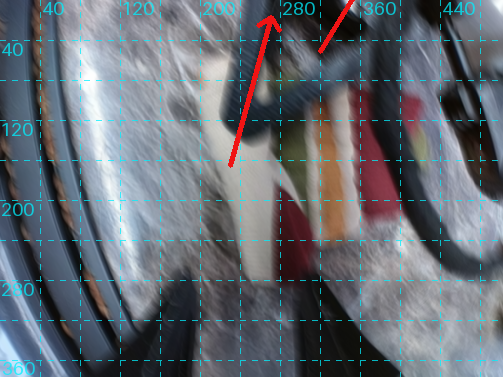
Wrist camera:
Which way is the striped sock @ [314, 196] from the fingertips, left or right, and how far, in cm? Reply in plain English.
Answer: 3.2 cm to the right to line up with the striped sock @ [314, 196].
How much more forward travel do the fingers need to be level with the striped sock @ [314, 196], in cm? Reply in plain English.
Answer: Approx. 5.2 cm.
